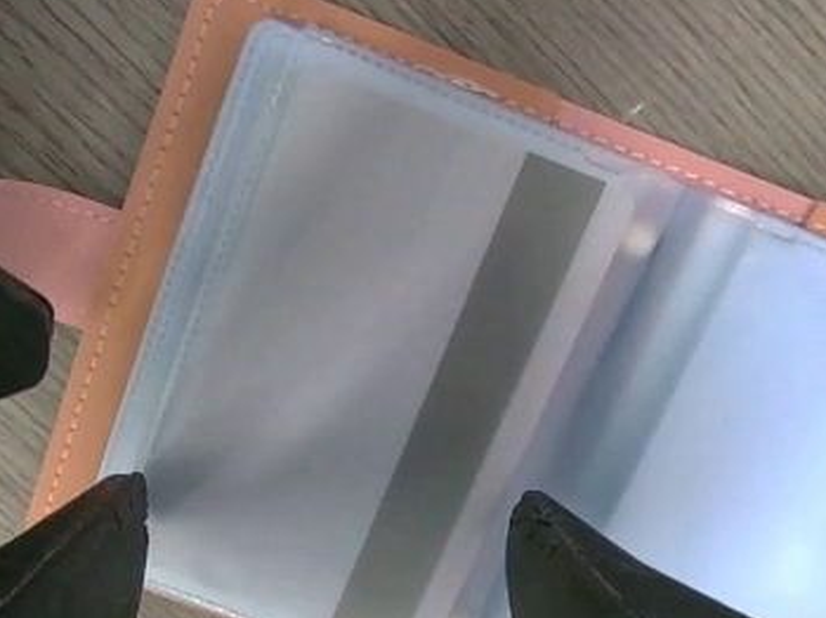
* **hand lateral shift for the card holder located at column 411, row 293:** 14 mm to the right
* **the card holder located at column 411, row 293 ahead of fingertips along the approach axis:** 24 mm
